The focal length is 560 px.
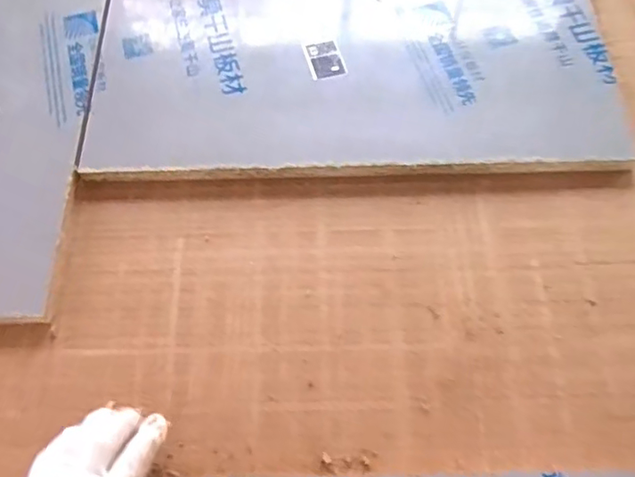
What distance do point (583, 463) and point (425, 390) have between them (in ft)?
0.476

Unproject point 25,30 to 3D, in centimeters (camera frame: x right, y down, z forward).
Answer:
(-36.1, -25.4, 70.7)

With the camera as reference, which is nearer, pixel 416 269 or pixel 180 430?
pixel 180 430

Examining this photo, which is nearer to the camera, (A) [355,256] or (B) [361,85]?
(A) [355,256]

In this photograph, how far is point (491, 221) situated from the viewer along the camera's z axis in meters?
0.584

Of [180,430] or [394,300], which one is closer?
[180,430]

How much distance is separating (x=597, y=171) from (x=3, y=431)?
637 mm

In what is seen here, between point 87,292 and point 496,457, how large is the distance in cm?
41.5

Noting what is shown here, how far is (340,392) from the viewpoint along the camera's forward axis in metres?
0.503

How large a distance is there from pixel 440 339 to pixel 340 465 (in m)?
0.150

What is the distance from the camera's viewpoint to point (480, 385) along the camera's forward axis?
50.3cm

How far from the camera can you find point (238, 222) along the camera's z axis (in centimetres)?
59.0

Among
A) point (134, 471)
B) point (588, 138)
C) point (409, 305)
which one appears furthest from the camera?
point (588, 138)

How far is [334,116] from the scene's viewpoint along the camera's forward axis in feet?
2.090

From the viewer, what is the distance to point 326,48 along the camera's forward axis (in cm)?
68.3

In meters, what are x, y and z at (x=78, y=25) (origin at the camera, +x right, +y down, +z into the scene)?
(-0.294, -0.260, 0.707)

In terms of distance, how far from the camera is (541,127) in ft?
2.035

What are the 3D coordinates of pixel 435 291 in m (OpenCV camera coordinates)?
(0.116, 0.052, 0.550)

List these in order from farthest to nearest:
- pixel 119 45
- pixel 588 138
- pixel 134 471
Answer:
pixel 119 45, pixel 588 138, pixel 134 471

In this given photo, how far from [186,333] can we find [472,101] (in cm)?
39.8

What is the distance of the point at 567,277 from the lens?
556 millimetres

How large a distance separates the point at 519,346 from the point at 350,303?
16.3 centimetres

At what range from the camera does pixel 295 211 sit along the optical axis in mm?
596
